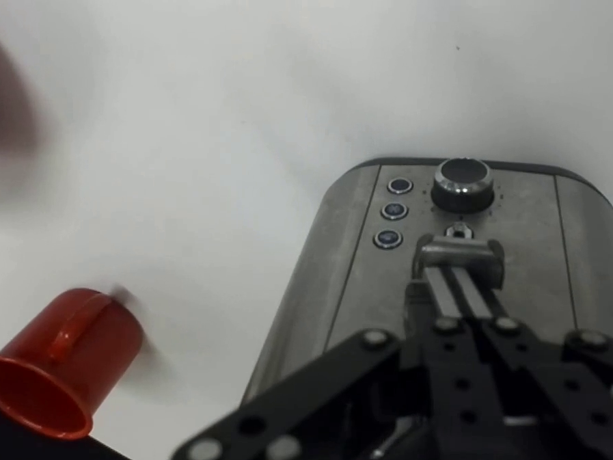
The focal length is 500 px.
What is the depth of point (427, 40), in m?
0.239
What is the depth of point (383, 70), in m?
0.252
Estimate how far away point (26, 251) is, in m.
0.409
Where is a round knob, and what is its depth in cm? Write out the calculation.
Location: (462, 193)
Edge pixels: (433, 185), (493, 185)
Apparent span = 493 - 433 = 60 px
Physical span ≈ 2.6 cm
Distance from the camera = focal length * physical span / apparent span = 500 * 2.6 / 60 = 21.7 cm
